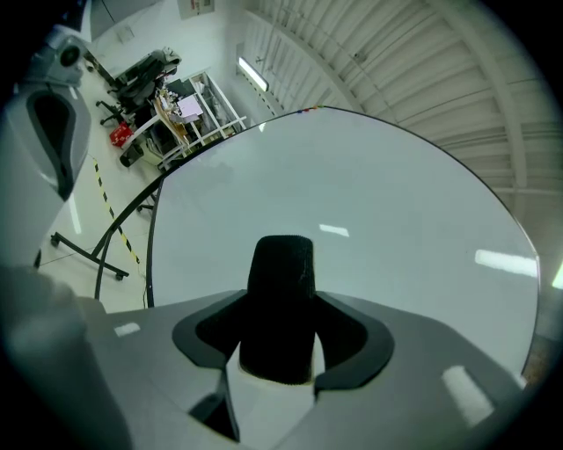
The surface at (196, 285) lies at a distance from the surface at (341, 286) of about 20.8 cm.
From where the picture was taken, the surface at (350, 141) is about 32.6 cm away.
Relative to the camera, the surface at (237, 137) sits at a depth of 48.5 cm.
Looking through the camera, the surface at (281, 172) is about 28.7 cm away.
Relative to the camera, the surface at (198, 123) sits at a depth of 271.7 cm.
